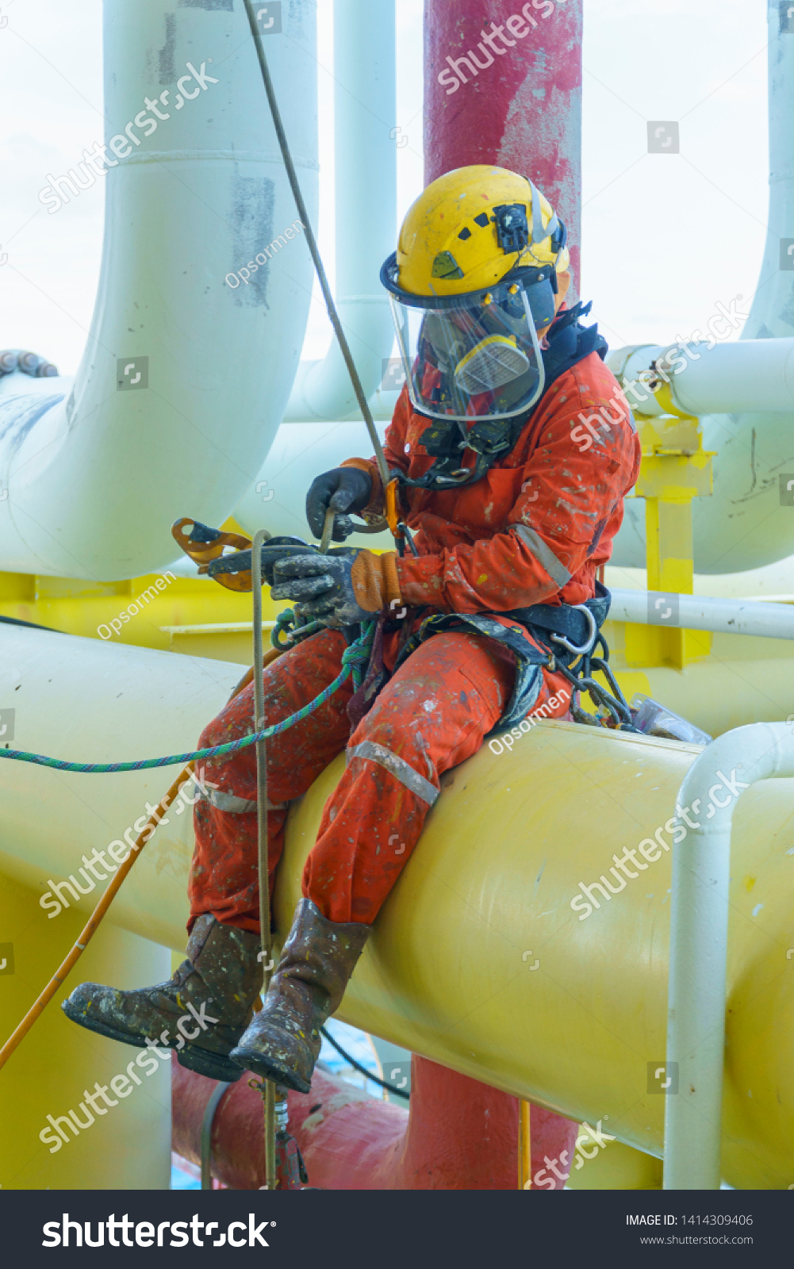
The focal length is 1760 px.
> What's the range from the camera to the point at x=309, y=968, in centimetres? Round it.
246
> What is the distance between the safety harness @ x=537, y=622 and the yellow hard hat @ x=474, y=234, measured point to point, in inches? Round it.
23
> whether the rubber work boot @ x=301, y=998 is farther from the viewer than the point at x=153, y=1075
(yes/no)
no
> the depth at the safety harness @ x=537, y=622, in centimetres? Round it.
271
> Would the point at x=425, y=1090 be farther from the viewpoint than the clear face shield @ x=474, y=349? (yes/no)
yes
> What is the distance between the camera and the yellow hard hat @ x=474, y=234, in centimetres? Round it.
263
